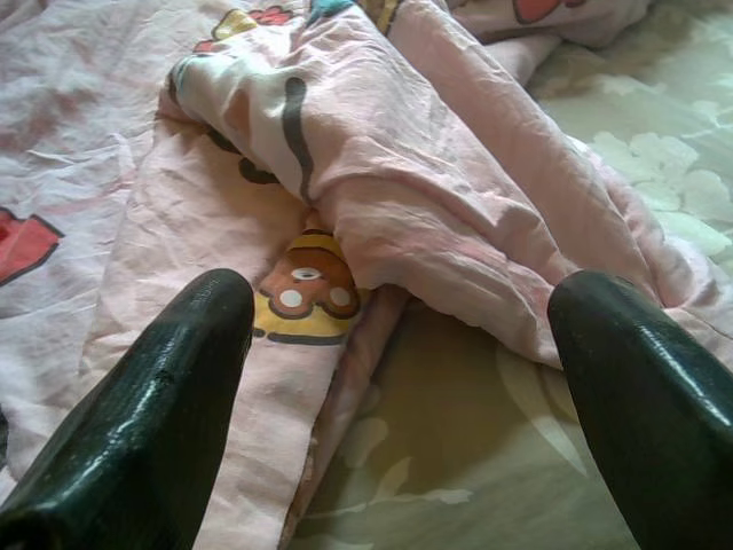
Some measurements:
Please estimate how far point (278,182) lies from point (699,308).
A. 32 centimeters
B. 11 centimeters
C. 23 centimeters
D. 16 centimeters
C.

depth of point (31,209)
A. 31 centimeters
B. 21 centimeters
A.

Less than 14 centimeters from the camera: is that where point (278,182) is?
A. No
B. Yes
A.

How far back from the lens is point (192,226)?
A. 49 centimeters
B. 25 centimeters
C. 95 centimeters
B.

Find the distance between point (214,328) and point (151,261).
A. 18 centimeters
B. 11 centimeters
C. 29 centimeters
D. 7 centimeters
A.

